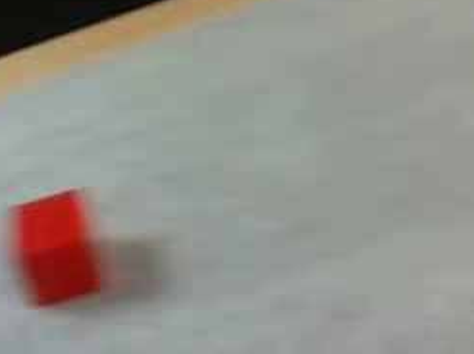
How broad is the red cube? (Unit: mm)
41

